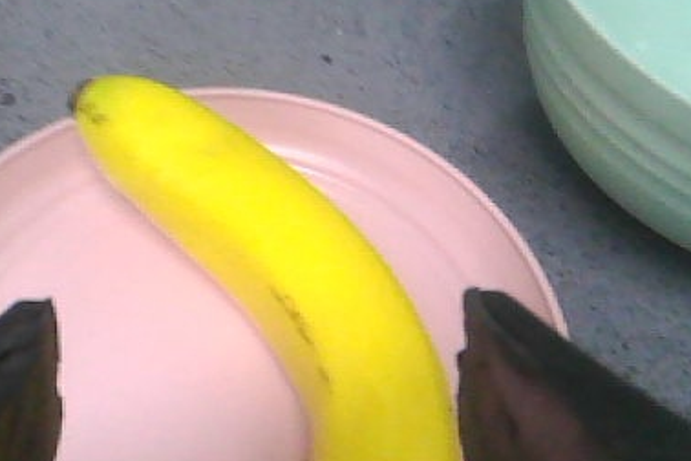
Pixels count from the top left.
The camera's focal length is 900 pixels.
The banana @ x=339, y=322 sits 23.2 centimeters from the camera.
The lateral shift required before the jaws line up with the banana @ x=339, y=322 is 2.3 centimeters right.
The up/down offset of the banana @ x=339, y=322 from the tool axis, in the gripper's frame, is 5.2 centimeters down.
